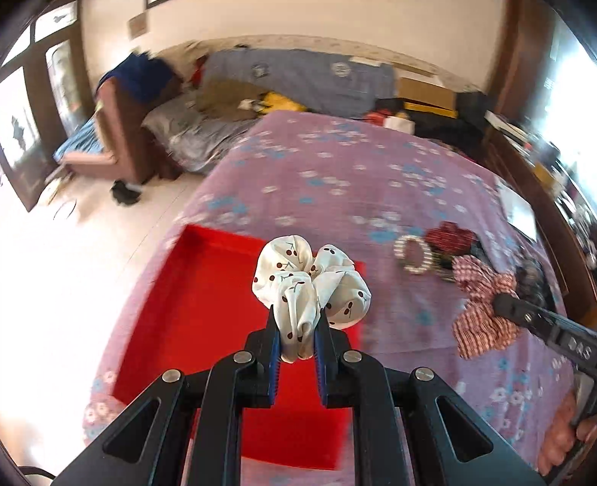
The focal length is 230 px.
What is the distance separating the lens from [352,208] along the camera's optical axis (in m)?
0.383

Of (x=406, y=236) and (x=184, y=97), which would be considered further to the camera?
(x=184, y=97)

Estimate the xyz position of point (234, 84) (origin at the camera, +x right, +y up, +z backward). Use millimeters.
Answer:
(-461, 1156, -1371)

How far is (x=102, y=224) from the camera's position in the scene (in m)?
1.292

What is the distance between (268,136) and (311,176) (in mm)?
182

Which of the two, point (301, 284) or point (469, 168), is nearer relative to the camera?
point (301, 284)

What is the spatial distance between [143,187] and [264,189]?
5.537 feet

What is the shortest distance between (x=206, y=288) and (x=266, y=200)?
17.8 centimetres

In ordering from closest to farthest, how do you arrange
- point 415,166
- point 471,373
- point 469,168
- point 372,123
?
point 471,373 < point 415,166 < point 469,168 < point 372,123

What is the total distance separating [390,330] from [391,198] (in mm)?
253

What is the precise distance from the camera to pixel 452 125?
3.265ft

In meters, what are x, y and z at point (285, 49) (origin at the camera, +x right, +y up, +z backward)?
(-0.092, 1.401, -1.264)

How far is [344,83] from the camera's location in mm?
1266

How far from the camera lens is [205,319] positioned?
0.242 m

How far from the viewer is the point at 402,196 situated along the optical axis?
41.9 cm

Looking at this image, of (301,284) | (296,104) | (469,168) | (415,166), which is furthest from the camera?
(296,104)

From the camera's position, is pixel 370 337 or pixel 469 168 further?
pixel 469 168

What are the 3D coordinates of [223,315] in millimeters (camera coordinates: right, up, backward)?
(-86, -82, -248)

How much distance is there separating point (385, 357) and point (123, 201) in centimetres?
186.7

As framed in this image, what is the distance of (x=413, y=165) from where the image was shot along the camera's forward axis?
1.645 feet

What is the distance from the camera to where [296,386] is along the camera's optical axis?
209mm

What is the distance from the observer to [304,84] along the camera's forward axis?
1321mm

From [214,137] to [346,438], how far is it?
1.421 metres
